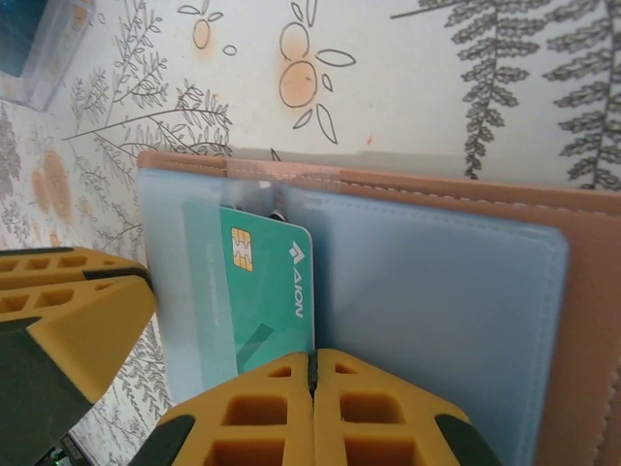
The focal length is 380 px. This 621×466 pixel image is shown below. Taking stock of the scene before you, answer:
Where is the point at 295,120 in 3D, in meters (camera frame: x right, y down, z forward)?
(-0.004, -0.029, 0.099)

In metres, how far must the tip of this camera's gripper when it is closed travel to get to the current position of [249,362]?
0.03

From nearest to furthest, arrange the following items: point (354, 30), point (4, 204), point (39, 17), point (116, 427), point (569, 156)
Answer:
point (569, 156), point (354, 30), point (39, 17), point (116, 427), point (4, 204)

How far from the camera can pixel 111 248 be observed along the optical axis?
204 mm

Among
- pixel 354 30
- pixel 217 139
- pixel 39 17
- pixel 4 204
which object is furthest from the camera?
pixel 4 204

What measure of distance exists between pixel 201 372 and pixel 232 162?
8.0 cm

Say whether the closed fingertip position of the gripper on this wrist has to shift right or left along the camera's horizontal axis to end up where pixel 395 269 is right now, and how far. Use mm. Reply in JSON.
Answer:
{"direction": "right", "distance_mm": 17}

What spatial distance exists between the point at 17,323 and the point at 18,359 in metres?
0.01

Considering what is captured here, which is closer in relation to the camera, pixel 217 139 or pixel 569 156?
pixel 569 156

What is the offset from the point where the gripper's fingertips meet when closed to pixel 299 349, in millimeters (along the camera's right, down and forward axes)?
(-4, -3, 7)

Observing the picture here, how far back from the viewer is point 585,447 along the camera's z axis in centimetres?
6.8

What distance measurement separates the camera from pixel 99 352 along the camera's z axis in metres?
0.13

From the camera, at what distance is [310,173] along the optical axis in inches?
3.82

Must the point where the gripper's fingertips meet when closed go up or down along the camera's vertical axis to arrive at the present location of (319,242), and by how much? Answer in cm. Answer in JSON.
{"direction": "up", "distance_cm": 3.2}

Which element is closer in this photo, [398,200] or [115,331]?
[398,200]

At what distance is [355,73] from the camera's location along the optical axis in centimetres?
8.4

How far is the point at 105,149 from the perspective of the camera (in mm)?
181

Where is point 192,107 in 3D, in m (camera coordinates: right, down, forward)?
(-0.040, -0.042, 0.127)

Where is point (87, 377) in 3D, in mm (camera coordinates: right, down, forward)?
(-72, 47, 123)

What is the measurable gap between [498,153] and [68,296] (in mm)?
139

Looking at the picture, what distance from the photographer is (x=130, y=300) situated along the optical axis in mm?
139

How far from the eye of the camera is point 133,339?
0.455 ft

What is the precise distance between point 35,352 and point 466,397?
0.12 metres

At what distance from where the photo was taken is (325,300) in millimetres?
97

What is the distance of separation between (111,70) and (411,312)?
156mm

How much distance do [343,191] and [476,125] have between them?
1.25 inches

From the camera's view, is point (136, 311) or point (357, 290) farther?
point (136, 311)
